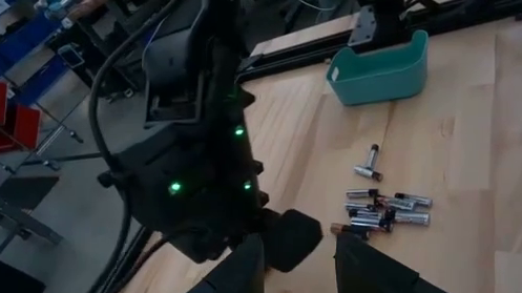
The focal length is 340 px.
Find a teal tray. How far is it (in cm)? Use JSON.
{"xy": [381, 75], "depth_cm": 51.0}
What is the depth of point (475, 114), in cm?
45.1
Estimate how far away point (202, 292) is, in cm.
6.9
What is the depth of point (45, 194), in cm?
332.3
